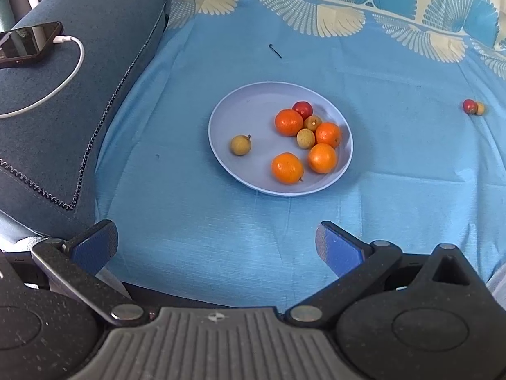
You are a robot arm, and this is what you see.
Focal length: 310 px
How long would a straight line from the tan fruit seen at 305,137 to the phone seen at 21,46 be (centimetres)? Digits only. 38
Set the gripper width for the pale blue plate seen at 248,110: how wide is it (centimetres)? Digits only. 19
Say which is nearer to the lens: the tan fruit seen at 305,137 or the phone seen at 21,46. phone
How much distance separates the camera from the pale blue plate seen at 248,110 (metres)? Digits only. 0.44
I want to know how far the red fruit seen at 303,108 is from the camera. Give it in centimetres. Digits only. 42
